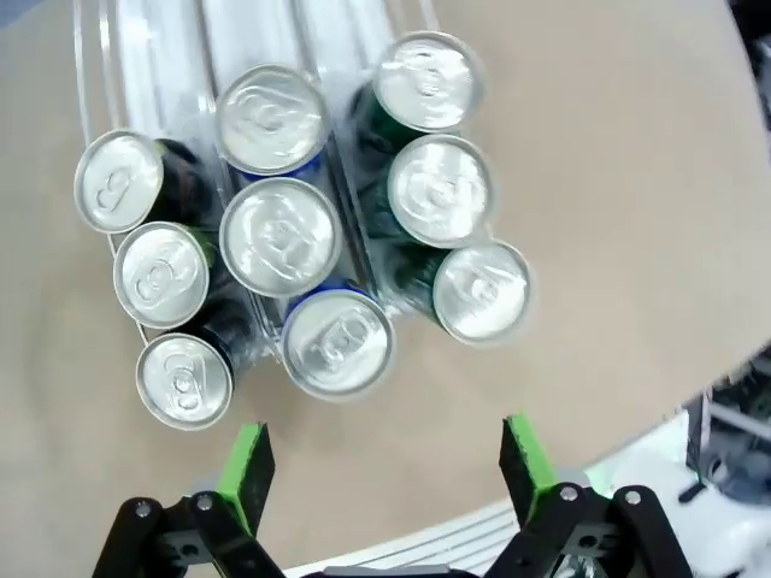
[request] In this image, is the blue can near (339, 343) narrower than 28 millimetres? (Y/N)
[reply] N.
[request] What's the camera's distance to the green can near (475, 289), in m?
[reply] Close to 0.201 metres.
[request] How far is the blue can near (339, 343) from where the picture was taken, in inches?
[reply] 7.6 inches.
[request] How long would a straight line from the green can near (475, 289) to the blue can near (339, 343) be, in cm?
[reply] ~6.8 centimetres
